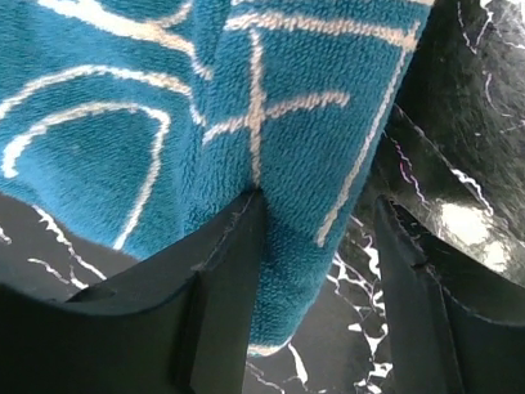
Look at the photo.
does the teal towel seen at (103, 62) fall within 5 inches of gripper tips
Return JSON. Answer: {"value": true}
